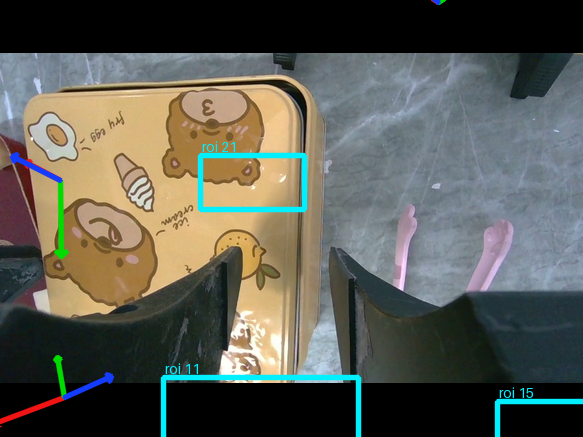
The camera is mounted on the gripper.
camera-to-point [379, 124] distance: 20.6 centimeters.
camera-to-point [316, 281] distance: 21.0 centimeters.
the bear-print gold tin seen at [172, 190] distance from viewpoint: 17.5 centimeters.
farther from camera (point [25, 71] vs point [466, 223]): Point [25, 71].
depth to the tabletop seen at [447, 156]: 19.8 centimeters.
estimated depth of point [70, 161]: 18.9 centimeters.
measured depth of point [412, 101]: 20.0 centimeters.
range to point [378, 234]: 21.4 centimeters.
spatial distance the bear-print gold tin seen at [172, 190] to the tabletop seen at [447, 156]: 17.8 centimeters.
